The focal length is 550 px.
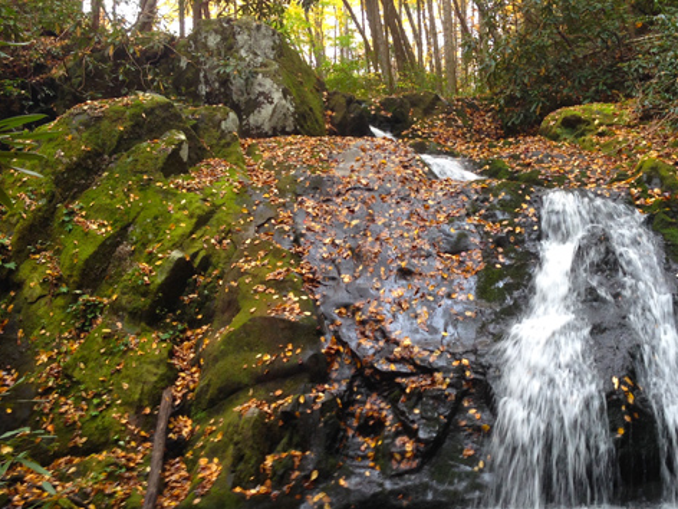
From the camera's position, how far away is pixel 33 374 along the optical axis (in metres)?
7.18

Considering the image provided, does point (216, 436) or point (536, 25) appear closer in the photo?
point (216, 436)

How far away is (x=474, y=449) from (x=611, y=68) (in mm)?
10487

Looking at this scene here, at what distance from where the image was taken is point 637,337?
591cm

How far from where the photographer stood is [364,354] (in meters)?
6.30

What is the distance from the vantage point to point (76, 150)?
9.28 metres

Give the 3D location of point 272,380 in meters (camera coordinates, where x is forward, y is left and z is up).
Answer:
(6.13, 0.72, -1.39)

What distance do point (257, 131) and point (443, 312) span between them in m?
7.06

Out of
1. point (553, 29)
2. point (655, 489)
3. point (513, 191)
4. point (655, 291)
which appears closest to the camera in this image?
point (655, 489)

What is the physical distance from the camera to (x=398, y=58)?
55.1 ft

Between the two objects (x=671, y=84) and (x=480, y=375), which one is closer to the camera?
(x=480, y=375)

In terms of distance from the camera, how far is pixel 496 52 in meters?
13.3

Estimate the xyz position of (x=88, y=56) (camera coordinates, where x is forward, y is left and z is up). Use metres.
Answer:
(11.89, 5.12, 4.05)

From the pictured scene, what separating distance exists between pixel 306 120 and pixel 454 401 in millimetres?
8412

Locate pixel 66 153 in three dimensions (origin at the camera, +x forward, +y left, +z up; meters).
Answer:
(9.21, 4.31, 1.61)

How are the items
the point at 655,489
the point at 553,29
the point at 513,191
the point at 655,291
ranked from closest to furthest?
the point at 655,489 < the point at 655,291 < the point at 513,191 < the point at 553,29

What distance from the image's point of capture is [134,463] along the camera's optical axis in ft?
19.9

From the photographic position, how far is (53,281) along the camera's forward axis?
8.05 metres

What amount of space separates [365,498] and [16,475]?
3.55 metres

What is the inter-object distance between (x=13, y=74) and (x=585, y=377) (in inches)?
479

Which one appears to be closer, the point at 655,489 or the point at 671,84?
the point at 655,489

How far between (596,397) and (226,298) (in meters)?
4.58

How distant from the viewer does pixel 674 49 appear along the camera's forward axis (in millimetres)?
9865
